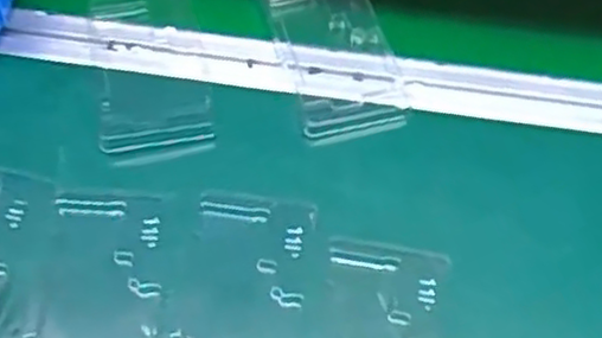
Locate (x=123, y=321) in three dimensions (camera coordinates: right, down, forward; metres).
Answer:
(-0.098, 0.084, 0.463)

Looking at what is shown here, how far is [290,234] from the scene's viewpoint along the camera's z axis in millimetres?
488

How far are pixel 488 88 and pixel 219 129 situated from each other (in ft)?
0.595

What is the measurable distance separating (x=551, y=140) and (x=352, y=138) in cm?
12.9

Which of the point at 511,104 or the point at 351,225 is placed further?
the point at 511,104

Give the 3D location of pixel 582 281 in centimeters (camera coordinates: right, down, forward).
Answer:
(16.3, 6.5, 47.8)

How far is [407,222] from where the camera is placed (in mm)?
495

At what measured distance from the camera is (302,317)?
0.464 m

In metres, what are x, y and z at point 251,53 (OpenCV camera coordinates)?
(-0.034, -0.079, 0.570)

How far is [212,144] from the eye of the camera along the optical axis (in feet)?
1.718

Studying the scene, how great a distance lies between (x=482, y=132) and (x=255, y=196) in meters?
0.156

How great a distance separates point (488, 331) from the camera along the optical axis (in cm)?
46.7

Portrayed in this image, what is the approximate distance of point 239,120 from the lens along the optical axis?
0.535 metres

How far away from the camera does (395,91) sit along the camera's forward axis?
0.551 meters

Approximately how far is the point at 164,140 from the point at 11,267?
11.6cm

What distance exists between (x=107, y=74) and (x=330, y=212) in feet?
0.595

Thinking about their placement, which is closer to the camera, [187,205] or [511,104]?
[187,205]

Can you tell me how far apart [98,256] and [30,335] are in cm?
5.5

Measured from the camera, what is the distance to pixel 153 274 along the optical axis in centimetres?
47.6

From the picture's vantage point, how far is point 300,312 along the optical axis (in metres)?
0.465
